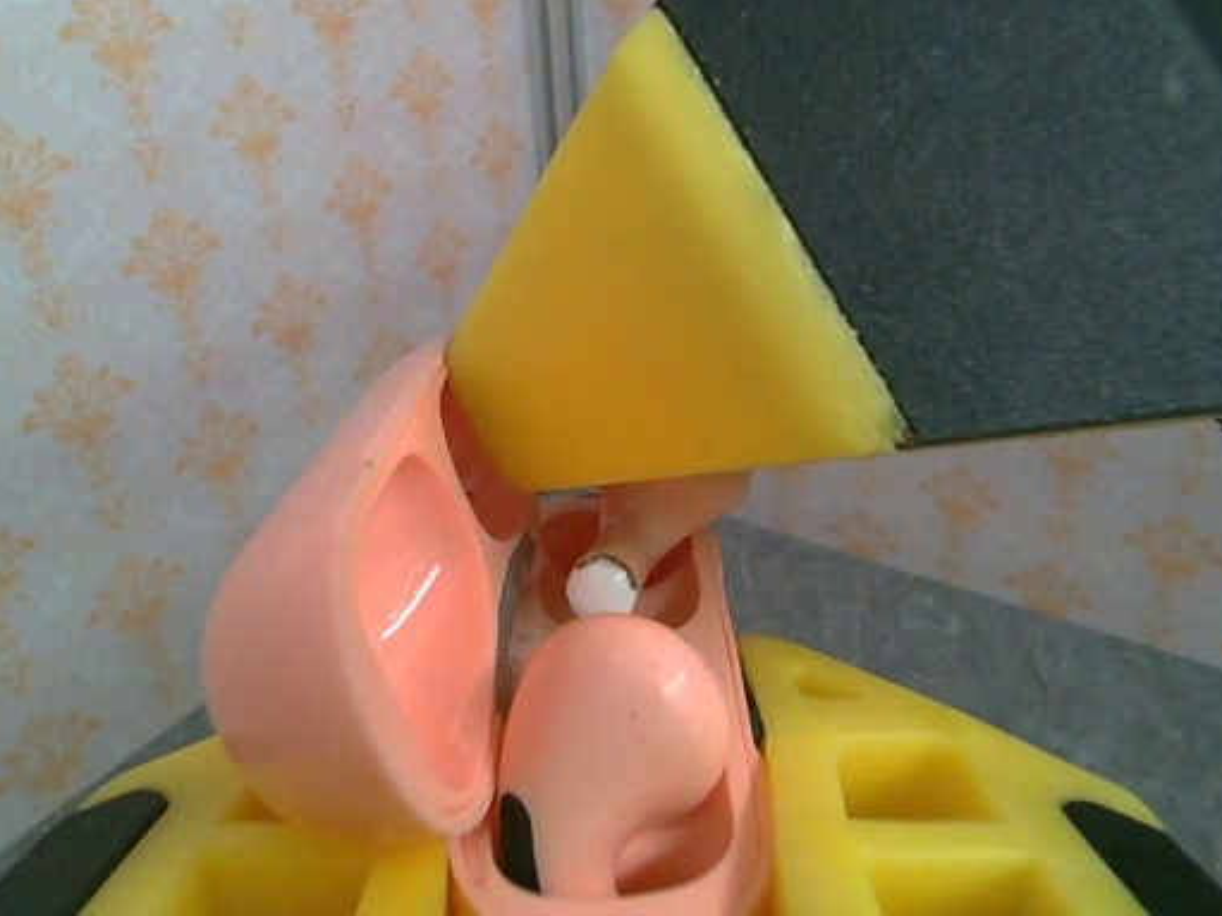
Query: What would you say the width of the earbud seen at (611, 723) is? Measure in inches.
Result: around 0.6 in
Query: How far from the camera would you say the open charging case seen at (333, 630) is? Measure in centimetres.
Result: around 4.9 cm
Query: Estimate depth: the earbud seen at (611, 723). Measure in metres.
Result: around 0.058 m
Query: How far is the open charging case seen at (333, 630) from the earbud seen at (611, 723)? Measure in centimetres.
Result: around 1.9 cm
